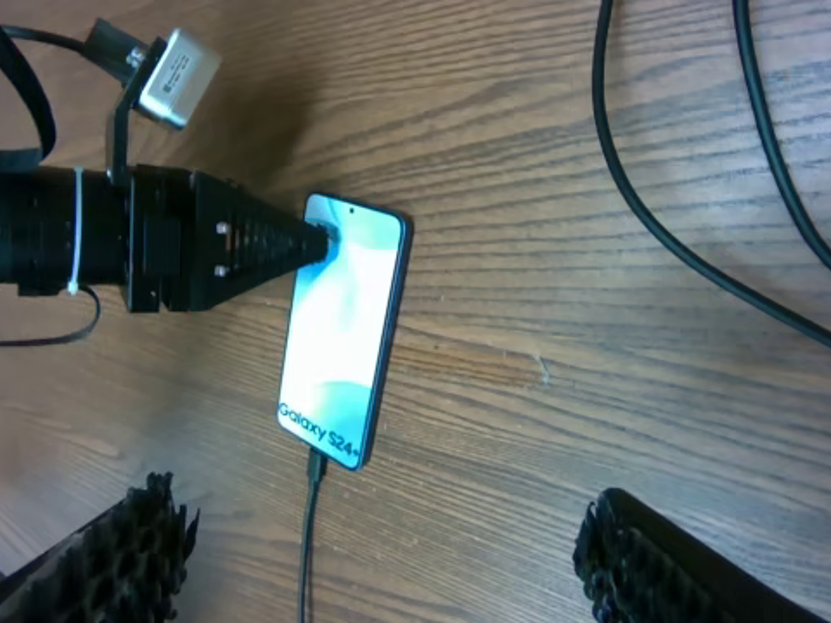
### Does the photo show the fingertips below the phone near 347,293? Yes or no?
yes

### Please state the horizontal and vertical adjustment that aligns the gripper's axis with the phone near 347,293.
left: 32 millimetres, then down: 58 millimetres

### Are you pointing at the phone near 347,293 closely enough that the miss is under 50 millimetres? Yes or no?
no

